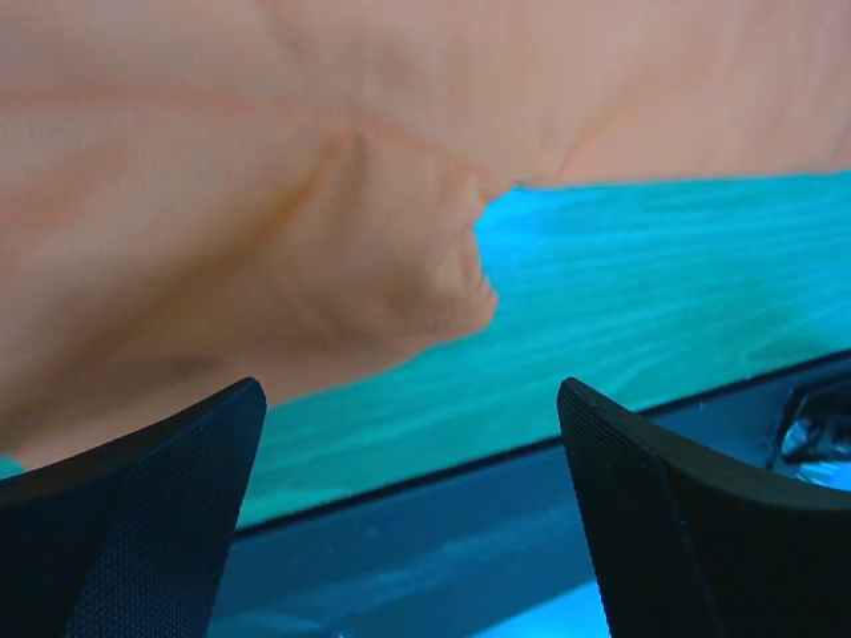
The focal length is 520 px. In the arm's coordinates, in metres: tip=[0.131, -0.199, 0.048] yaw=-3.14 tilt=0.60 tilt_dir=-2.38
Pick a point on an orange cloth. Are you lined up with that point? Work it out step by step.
Orange cloth: pixel (246, 186)
Spot straight below the gripper: (358, 332)
Error right in the picture ≈ -0.030 m
Error up in the picture ≈ 0.053 m
Picture right, in the arm's axes = (cos(yaw), sin(yaw)) = (cos(-3.14), sin(-3.14)) = (-1.000, -0.002)
Picture up, in the arm's axes = (-sin(yaw), cos(yaw)) = (0.002, -1.000)
Move = error right × picture right + error up × picture up = -0.030 × (-1.000, -0.002) + 0.053 × (0.002, -1.000) = (0.030, -0.053) m
New position = tip + move = (0.131, -0.199) + (0.030, -0.053) = (0.161, -0.252) m
Distance to move = √(0.030² + (-0.053)²) = 0.061 m
Lined up (within 0.02 m)? 0.061 ≥ 0.02, so no
